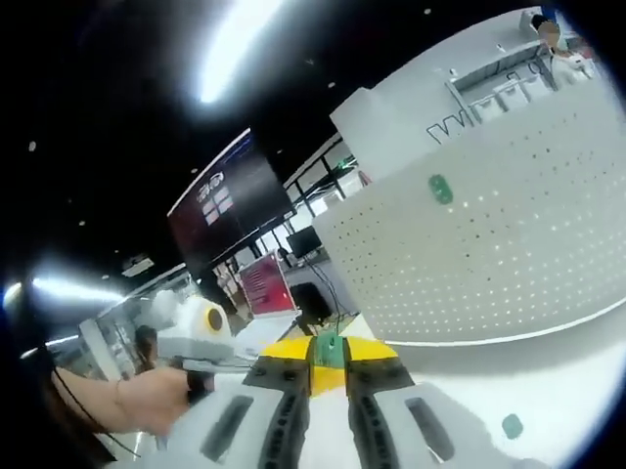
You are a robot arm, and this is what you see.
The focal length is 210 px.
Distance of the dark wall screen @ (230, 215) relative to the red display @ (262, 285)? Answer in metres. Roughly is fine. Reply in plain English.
Best guess: 0.32 metres.
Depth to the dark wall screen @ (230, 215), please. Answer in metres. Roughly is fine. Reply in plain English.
Maybe 0.68 metres.
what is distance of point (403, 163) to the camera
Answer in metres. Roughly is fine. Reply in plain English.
Around 2.50 metres.
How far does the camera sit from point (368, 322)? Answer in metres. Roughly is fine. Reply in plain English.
It's about 0.50 metres away.
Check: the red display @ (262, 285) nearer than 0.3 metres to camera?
No
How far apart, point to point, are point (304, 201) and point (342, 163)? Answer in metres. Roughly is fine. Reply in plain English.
Around 1.49 metres, point to point.
